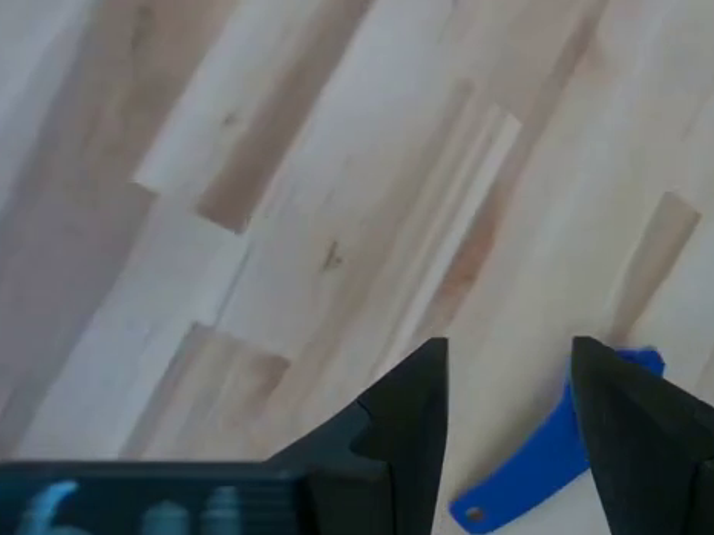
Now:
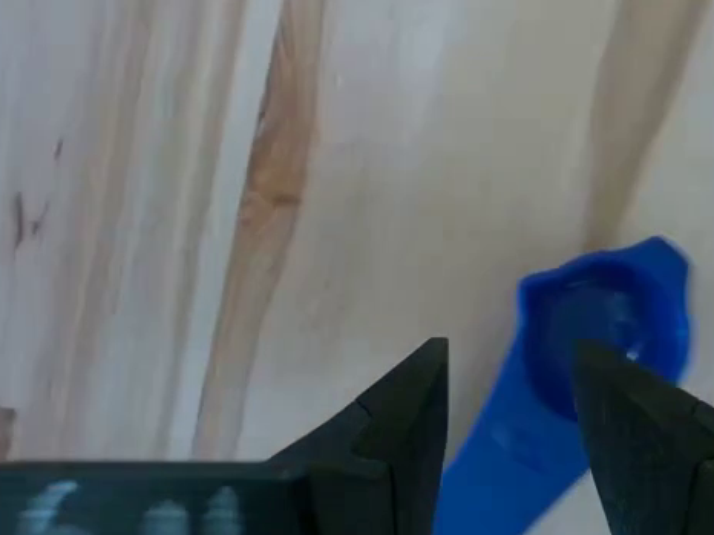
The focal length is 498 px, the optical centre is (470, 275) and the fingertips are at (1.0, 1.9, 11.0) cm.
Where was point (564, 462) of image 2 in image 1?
[569, 469]
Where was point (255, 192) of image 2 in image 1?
[453, 270]
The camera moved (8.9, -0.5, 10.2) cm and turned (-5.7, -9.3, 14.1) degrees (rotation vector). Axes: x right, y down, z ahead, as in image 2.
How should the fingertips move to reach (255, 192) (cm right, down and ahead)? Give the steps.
In image 1: (453, 270)
Lens distortion: small
With the camera's turn undone = (453, 270) rotated by (5.7, 9.3, -14.1) degrees = (527, 215)
Parallax in x = 527 - 255 = 272 px
Pixels from centre = 527 - 470 = 57 px
Depth = (focal length · move right - pixels from centre · move ahead) / parallax = (498 · 8.9 - 57 · 10.2) / 272 = (4432.2 - 581.4) / 272 = 3850.8 / 272 = 14.2 cm
Right of the camera = (x - centre x) · depth / focal length = (255 - 470) · 14.2 / 498 = -6.1 cm
Down from the camera = (y - centre y) · depth / focal length = (192 - 275) · 14.2 / 498 = -2.4 cm
Offset = (right, down, depth) - fingertips = (-6.1, -2.4, 14.2) - (1.0, 1.9, 11.0) = (-7.1, -4.3, 3.2) cm
Would the fingertips close on that exact spot? no
